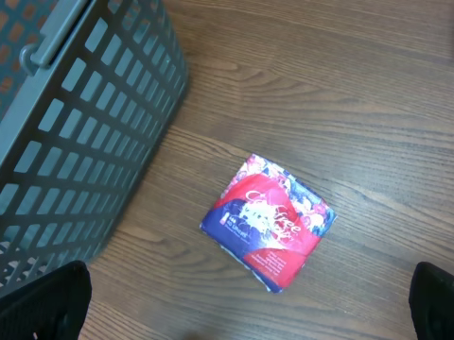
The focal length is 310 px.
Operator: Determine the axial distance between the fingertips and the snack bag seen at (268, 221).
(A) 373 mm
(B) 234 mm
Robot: (B)
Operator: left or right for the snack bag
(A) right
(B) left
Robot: (A)
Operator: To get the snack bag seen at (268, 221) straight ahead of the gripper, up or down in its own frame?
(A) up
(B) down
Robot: (B)
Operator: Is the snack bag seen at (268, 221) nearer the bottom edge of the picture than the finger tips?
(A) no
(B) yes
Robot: (A)
